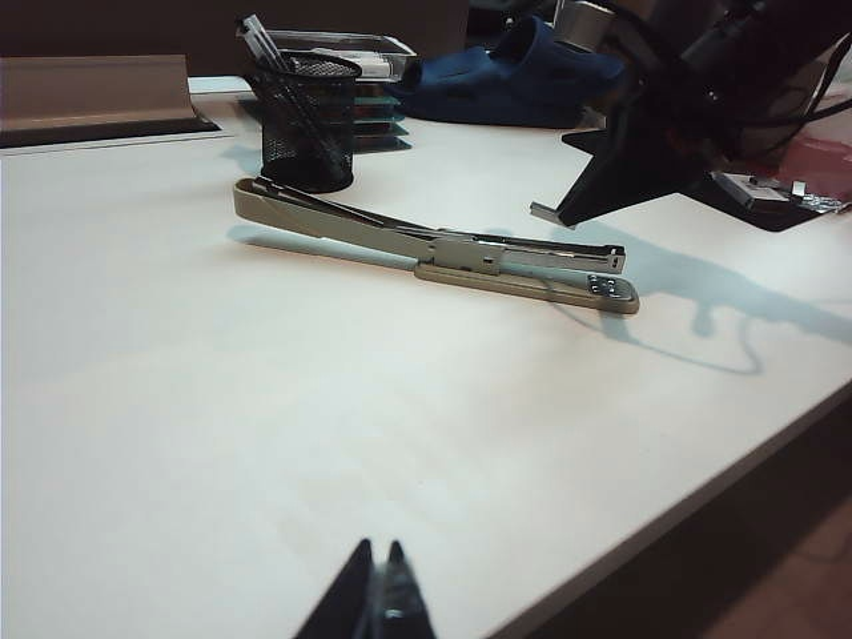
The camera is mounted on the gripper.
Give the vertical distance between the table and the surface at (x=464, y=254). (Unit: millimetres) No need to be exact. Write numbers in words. Twenty-one millimetres.
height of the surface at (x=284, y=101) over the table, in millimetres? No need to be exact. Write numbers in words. Seventy millimetres.
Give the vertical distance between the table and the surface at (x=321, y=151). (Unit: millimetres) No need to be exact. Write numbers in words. Thirty-two millimetres.
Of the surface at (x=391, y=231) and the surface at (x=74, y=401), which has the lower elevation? The surface at (x=74, y=401).
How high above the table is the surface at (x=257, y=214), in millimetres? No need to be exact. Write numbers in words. Twenty-four millimetres.
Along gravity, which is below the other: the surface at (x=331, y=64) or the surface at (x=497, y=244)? The surface at (x=497, y=244).
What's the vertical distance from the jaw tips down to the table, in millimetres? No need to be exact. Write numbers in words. One hundred thirty-two millimetres.
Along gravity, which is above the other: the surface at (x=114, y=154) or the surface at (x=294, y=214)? The surface at (x=294, y=214).
